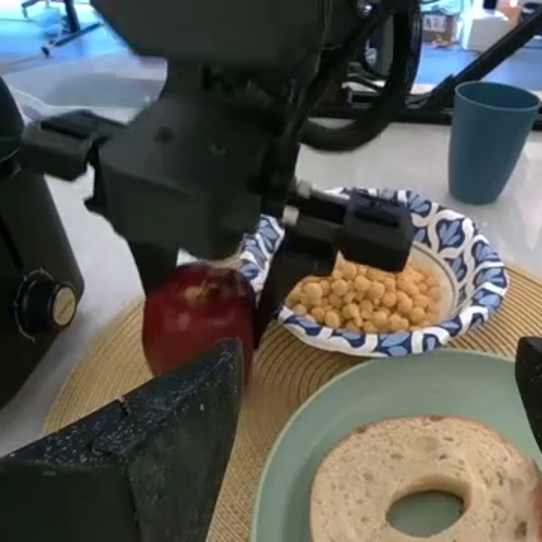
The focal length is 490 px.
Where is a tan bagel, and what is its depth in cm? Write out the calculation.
Pixel: (404, 456)
Edge pixels: (315, 478), (541, 478)
Size in the image = 541 - 315 = 226 px
Real size ≈ 10.8 cm
Distance from the camera = focal length * real size / size in the image = 490 * 10.8 / 226 = 23.4 cm
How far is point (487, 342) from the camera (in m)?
0.344
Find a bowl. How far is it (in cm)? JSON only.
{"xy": [455, 253], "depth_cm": 37.9}
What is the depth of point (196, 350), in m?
0.246
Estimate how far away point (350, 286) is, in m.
0.331
